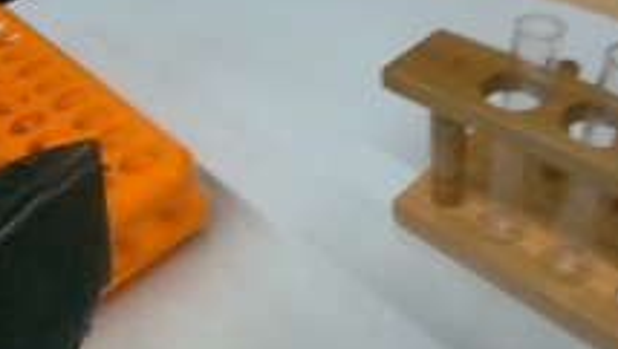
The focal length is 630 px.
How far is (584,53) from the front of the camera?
13.88 inches

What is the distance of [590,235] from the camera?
0.217 m

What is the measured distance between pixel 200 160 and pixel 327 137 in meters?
0.068

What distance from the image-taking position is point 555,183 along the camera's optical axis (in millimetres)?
264

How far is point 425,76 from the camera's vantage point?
21.7cm

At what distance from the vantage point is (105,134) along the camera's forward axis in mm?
287

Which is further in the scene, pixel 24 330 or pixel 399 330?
pixel 399 330

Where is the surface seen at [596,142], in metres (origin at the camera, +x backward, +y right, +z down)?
(-0.181, 0.086, -0.009)

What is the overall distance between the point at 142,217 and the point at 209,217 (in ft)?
0.175

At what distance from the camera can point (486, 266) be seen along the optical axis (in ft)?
0.815

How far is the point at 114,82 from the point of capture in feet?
1.336

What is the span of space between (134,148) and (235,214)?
0.192 ft

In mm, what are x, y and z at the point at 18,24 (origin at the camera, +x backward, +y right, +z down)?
(-372, -169, -88)

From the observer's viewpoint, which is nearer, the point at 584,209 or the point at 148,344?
the point at 584,209

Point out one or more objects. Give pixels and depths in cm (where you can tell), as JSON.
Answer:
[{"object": "orange rack", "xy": [10, 99], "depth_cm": 31.8}, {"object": "wooden rack", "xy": [544, 217]}]

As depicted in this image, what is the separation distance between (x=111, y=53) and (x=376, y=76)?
0.190 metres

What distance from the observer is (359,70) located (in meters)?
0.375

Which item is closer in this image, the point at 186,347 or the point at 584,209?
the point at 584,209
